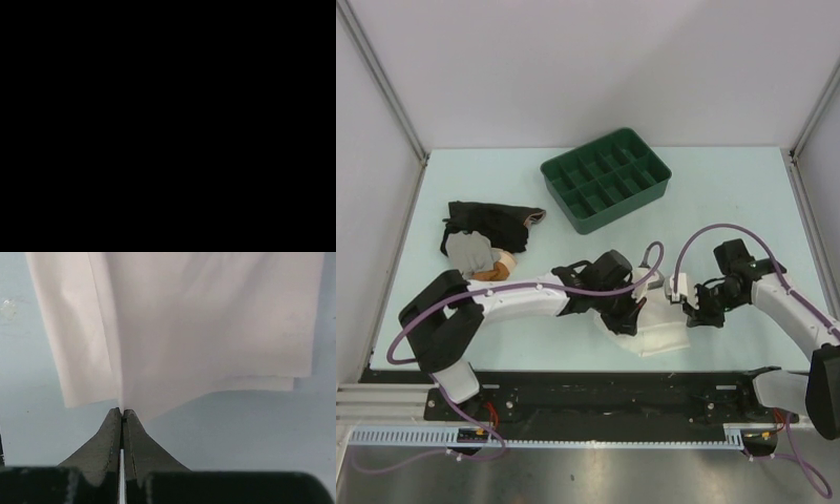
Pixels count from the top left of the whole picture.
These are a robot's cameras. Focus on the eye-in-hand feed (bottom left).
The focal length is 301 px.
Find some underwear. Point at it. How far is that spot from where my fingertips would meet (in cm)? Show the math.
Where the fingertips would meet: pixel (122, 415), depth: about 14.9 cm
Underwear: pixel (198, 296), depth: about 18.0 cm
Forward = object depth - fingertip depth = 18.0 - 14.9 = 3.1 cm
Right of the fingertips: about 4.5 cm
Down from the fingertips: about -6.8 cm
Total distance = sqrt(forward^2 + right^2 + down^2) = sqrt(3.1^2 + 4.5^2 + (-6.8)^2) = 8.7 cm
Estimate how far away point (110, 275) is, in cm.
18.1
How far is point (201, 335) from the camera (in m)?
0.184
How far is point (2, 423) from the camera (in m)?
0.209
